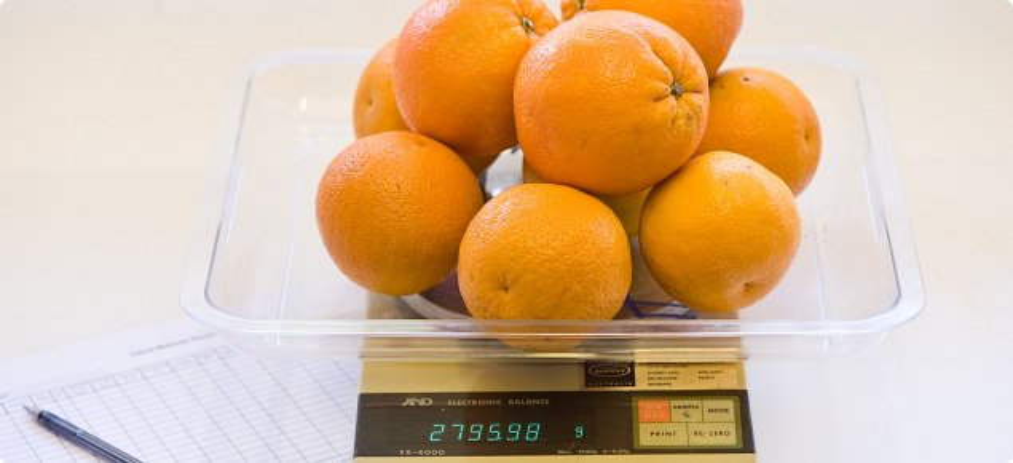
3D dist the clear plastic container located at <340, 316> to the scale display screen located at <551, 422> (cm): 13.5
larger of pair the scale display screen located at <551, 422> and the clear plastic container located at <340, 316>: clear plastic container
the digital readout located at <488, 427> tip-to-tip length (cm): 9.4
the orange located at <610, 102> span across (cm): 8.4
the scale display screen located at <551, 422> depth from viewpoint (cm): 55.3
